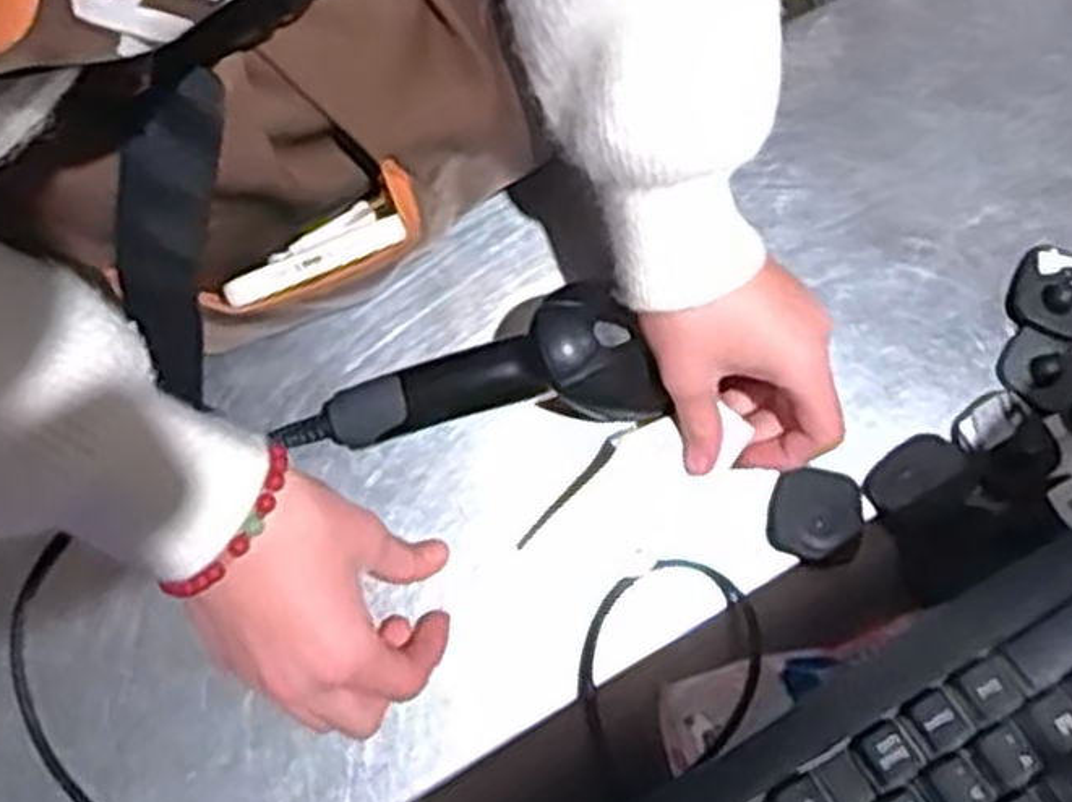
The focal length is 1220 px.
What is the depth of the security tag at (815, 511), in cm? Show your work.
Edge pixels: (813, 466), (813, 566)
True size ≈ 4.6 cm
Size in the image = 566 - 466 = 100 px
Distance = focal length * true size / size in the image = 1220 * 4.6 / 100 = 56.1 cm
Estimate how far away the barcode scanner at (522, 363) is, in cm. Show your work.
Edge pixels: (270, 437), (669, 399)
True size ≈ 18.0 cm
Size in the image = sqrt((669 - 270)^2 + (437 - 399)^2) = 401 px
Distance = focal length * true size / size in the image = 1220 * 18.0 / 401 = 54.8 cm
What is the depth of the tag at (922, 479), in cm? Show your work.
Edge pixels: (872, 505), (960, 446)
True size ≈ 4.9 cm
Size in the image = sqrt((960 - 872)^2 + (505 - 446)^2) = 106 px
Distance = focal length * true size / size in the image = 1220 * 4.9 / 106 = 56.4 cm
